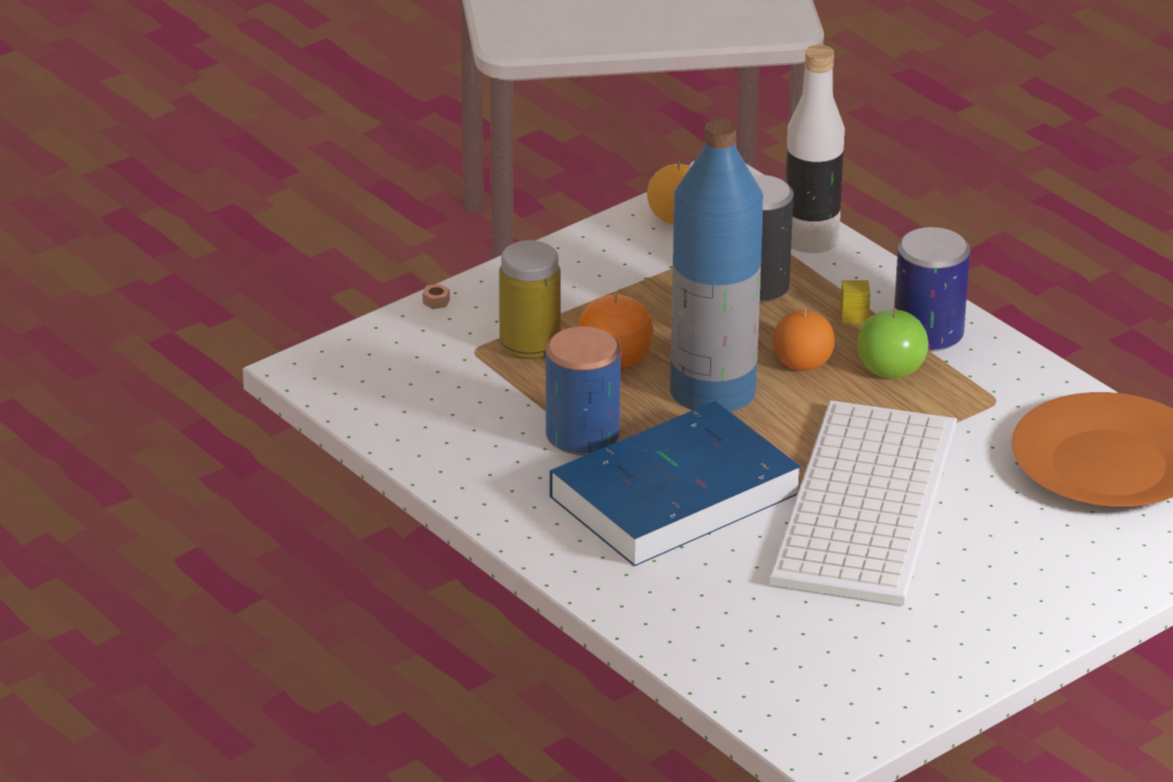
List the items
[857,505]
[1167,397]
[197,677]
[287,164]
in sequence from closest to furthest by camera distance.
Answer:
[857,505] → [197,677] → [1167,397] → [287,164]

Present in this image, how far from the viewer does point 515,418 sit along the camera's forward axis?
4.09 metres

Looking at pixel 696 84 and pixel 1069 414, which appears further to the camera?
pixel 696 84

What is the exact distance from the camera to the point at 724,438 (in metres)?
4.00

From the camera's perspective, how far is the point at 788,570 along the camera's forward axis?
3.85 metres

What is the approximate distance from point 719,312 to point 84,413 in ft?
4.61

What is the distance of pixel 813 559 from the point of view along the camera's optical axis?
12.689 feet

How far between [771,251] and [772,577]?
0.49m

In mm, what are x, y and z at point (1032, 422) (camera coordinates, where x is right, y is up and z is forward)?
(446, -32, 4055)

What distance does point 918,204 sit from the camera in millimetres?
5617

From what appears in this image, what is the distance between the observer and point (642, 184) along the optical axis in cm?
565.6

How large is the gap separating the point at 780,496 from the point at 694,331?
0.649ft

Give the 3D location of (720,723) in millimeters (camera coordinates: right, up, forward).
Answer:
(122, -303, 3691)

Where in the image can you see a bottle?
(816,157)

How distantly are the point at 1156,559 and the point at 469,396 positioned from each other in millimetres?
718

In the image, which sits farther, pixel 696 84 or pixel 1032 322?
pixel 696 84

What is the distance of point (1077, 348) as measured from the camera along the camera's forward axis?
17.479 feet

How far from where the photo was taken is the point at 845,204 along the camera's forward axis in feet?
18.43
